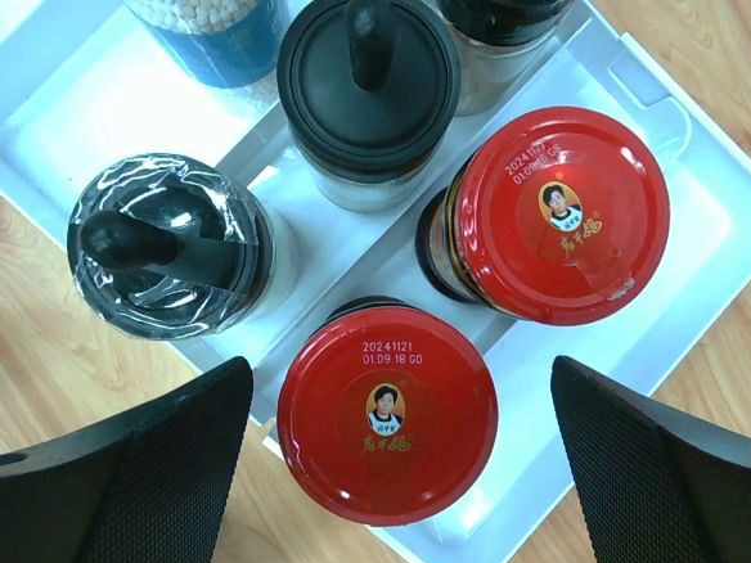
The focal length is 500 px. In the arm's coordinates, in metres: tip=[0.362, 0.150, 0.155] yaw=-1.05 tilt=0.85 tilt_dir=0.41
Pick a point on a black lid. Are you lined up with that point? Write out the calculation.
Black lid: at (369, 122)
Spot straight below the gripper: (402, 374)
Gap right in the image ≈ -0.009 m
Gap up in the image ≈ 0.080 m
Image right, in the arm's axes = (cos(yaw), sin(yaw)) = (cos(-1.05), sin(-1.05)) = (0.498, -0.867)
Image up, in the arm's axes = (-sin(yaw), cos(yaw)) = (0.867, 0.498)
Move = gap right × image right + gap up × image up = -0.009 × (0.498, -0.867) + 0.080 × (0.867, 0.498) = (0.065, 0.048) m
Target = tip + move = (0.362, 0.150) + (0.065, 0.048) = (0.427, 0.198) m
Distance to move = √(0.065² + 0.048²) = 0.081 m
Lined up (within 0.02 m)? 0.081 ≥ 0.02, so no
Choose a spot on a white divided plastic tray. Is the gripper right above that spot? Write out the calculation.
White divided plastic tray: at (67, 127)
Spot straight below the gripper: (402, 374)
Gap right in the image ≈ -0.162 m
Gap up in the image ≈ 0.113 m
Image right, in the arm's axes = (cos(yaw), sin(yaw)) = (cos(-1.05), sin(-1.05)) = (0.498, -0.867)
Image up, in the arm's axes = (-sin(yaw), cos(yaw)) = (0.867, 0.498)
Move = gap right × image right + gap up × image up = -0.162 × (0.498, -0.867) + 0.113 × (0.867, 0.498) = (0.017, 0.197) m
Target = tip + move = (0.362, 0.150) + (0.017, 0.197) = (0.379, 0.347) m
Distance to move = √(0.017² + 0.197²) = 0.198 m
Lined up (within 0.02 m)? 0.198 ≥ 0.02, so no
